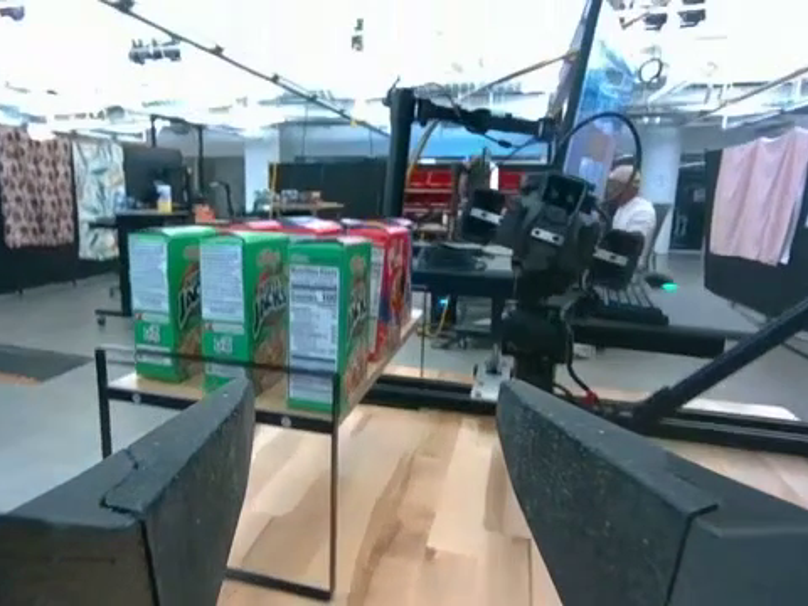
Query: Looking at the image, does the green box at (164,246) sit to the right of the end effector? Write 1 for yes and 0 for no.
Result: 0
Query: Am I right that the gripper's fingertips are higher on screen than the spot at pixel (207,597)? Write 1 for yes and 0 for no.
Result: 1
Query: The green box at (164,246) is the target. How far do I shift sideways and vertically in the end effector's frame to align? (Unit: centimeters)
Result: Left: 13.9 cm / down: 4.4 cm
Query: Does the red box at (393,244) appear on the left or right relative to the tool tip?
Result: Right
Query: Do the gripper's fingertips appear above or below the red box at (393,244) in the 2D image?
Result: Below
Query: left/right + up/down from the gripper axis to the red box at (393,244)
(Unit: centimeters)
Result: Right: 4.8 cm / down: 6.2 cm
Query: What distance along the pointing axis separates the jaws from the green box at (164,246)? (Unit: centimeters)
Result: 31.8 cm
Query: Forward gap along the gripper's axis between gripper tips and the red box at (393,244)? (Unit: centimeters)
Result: 39.7 cm
